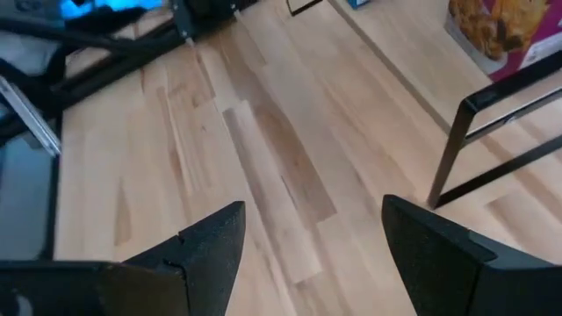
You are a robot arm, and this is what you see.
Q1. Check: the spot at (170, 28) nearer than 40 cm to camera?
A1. nope

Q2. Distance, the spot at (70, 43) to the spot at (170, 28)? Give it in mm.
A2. 178

